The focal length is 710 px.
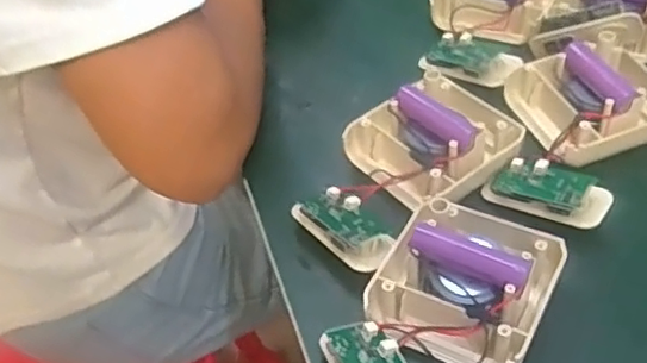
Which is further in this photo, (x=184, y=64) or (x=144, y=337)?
(x=144, y=337)

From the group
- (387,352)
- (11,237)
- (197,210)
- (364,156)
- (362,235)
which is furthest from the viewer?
(197,210)

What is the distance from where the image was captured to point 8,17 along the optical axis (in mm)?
398

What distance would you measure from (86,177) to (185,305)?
0.541 ft

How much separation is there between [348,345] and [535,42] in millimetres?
293

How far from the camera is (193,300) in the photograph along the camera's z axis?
687 millimetres

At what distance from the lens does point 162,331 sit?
68.1cm

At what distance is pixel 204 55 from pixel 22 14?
10.4 centimetres

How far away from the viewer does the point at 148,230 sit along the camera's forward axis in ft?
2.108

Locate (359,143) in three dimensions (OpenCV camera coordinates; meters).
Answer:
(0.025, -0.026, 0.496)

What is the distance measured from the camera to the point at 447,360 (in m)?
0.375

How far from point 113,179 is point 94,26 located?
23.0 cm

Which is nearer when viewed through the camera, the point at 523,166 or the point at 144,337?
the point at 523,166

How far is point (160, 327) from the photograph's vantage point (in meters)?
0.679

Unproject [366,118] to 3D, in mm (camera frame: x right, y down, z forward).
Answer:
(29, -42, 488)

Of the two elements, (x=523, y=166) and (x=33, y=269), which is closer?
(x=523, y=166)

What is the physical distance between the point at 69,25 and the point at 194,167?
11.6 centimetres

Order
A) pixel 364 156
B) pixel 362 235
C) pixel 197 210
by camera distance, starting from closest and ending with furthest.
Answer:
1. pixel 362 235
2. pixel 364 156
3. pixel 197 210

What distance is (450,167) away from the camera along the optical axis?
1.512ft

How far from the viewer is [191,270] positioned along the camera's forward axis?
681 mm

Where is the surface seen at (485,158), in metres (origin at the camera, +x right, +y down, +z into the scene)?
(0.107, -0.014, 0.468)

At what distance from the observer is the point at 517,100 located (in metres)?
0.516

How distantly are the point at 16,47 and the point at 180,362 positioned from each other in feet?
1.353
